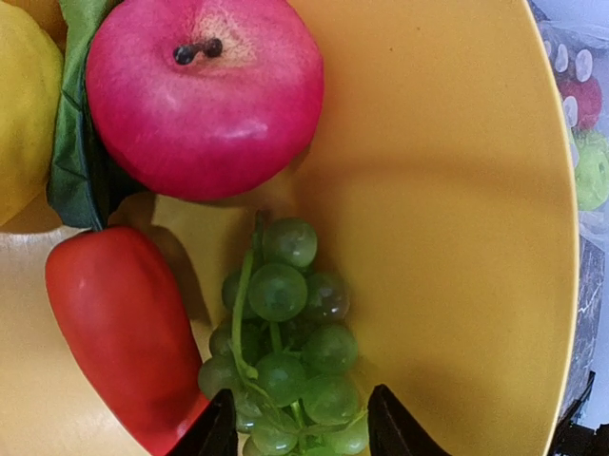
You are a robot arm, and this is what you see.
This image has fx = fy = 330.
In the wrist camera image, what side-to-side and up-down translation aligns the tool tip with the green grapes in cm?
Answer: 0.6 centimeters to the left and 1.5 centimeters up
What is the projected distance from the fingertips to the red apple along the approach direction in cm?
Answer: 1.1 centimeters
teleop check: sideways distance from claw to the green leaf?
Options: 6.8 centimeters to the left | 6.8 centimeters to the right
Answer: 6.8 centimeters to the left
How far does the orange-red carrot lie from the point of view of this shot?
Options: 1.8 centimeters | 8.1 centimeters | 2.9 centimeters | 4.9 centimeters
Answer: 8.1 centimeters
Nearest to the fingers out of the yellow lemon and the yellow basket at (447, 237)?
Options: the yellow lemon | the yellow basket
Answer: the yellow basket
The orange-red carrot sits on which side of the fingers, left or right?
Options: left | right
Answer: left
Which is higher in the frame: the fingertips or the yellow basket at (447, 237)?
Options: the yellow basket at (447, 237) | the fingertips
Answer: the yellow basket at (447, 237)
